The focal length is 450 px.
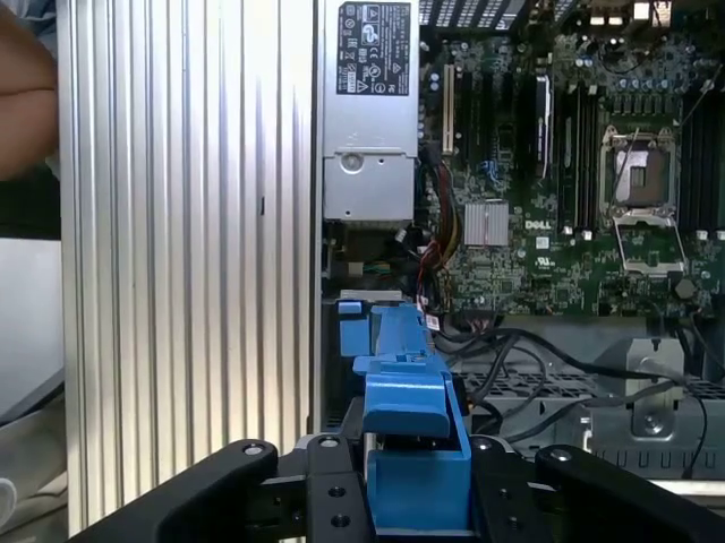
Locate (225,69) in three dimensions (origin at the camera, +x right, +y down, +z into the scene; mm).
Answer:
(-142, -219, 468)

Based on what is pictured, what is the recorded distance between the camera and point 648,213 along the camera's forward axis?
448 mm

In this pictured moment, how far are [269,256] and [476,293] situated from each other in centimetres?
21.9

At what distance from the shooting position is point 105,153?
1.532 ft

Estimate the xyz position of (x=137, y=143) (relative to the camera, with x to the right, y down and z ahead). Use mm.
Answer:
(-235, -141, 467)

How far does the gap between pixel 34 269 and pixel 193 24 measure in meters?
0.36

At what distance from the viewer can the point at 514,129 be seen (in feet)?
1.47

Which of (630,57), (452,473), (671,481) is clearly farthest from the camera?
(630,57)

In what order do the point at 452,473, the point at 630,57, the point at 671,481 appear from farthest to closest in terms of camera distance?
the point at 630,57, the point at 671,481, the point at 452,473

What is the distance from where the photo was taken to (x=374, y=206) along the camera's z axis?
310mm

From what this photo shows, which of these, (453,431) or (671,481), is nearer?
(453,431)

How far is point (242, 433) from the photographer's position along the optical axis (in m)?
0.48

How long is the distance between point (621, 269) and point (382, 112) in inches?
12.32

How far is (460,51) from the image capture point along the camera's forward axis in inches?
17.41

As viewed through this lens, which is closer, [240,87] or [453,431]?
[453,431]

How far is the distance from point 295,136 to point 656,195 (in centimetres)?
37.5

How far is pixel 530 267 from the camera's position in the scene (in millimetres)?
457

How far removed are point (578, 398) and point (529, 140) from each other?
0.751ft

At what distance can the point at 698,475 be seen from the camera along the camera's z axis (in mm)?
382

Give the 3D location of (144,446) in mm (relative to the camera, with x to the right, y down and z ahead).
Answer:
(-233, 181, 476)

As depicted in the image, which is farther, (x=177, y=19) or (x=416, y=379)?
(x=177, y=19)

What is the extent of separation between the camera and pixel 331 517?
0.09 m

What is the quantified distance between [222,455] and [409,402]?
48 mm
